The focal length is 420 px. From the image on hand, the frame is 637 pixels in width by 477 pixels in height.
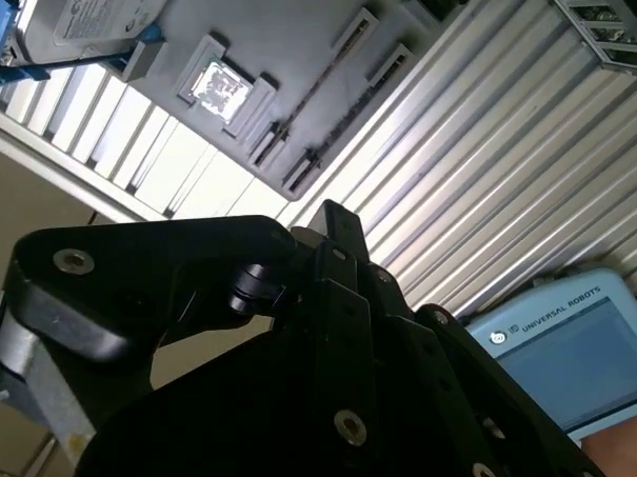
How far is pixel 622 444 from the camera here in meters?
0.486

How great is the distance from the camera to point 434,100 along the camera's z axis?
33.9 centimetres

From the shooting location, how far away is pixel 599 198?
0.377m

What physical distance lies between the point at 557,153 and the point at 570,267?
12.5 cm

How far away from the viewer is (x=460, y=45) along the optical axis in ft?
1.047

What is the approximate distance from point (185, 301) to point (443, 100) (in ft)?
0.994

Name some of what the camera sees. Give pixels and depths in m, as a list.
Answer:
- hard drive (83, 19): 0.218 m

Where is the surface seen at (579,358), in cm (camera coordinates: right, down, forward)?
(27.1, 12.5, 42.7)

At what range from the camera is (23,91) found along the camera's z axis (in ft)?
1.125

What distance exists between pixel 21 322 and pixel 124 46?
27.3cm

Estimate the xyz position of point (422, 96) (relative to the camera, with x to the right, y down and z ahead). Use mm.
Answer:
(85, -116, 338)

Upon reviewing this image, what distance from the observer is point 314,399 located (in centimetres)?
6.6

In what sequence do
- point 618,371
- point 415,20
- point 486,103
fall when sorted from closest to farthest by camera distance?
point 415,20, point 486,103, point 618,371

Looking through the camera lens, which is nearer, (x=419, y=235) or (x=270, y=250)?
(x=270, y=250)

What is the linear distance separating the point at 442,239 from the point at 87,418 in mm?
374

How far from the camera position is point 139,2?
26.0 centimetres

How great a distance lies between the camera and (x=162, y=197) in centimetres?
38.7

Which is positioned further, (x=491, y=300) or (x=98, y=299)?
(x=491, y=300)
